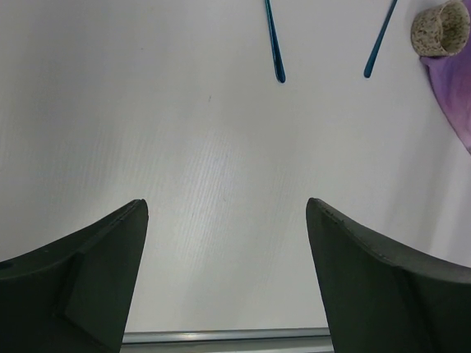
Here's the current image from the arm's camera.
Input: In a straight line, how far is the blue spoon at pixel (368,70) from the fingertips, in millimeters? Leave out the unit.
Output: 375
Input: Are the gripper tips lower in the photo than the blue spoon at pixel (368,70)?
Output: yes
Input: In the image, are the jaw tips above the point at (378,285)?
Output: yes
